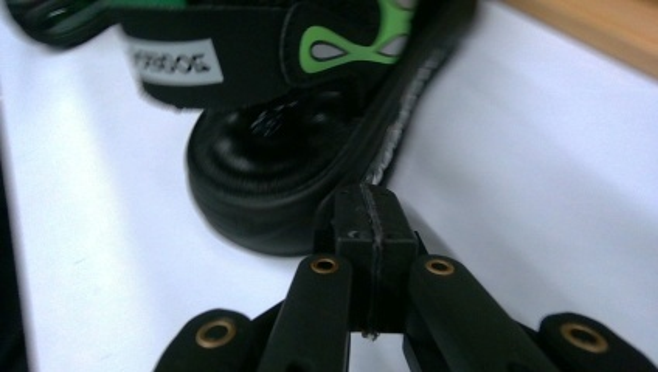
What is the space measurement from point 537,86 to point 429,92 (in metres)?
0.042

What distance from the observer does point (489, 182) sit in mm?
122

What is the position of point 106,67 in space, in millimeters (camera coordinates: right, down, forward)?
(-138, -74, 208)

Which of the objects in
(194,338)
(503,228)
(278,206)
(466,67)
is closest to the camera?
(194,338)

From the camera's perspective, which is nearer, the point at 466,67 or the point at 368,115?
the point at 368,115

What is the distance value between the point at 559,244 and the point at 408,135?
0.213 feet

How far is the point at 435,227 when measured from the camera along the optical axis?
119 millimetres

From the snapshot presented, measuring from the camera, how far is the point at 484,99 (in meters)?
0.137

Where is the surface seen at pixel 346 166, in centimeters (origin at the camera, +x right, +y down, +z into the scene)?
(0.5, -0.5, 9.5)

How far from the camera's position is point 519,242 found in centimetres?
11.1

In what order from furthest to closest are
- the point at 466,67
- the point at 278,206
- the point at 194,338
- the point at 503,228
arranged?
the point at 466,67 > the point at 503,228 > the point at 278,206 > the point at 194,338

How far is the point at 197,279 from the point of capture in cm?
13.0

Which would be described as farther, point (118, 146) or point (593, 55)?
point (118, 146)

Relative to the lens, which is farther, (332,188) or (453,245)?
(453,245)

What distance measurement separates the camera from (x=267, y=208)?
0.304 ft

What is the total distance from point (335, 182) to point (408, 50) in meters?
0.047

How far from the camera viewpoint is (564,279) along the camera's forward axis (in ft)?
0.342

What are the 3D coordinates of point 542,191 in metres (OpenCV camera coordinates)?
(0.074, 0.002, 0.116)

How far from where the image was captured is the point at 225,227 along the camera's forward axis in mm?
108

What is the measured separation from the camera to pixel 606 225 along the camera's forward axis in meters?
0.108

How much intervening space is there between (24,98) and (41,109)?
0.073 feet

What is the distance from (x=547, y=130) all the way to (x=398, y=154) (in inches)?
2.18

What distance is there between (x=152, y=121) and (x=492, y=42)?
170 millimetres
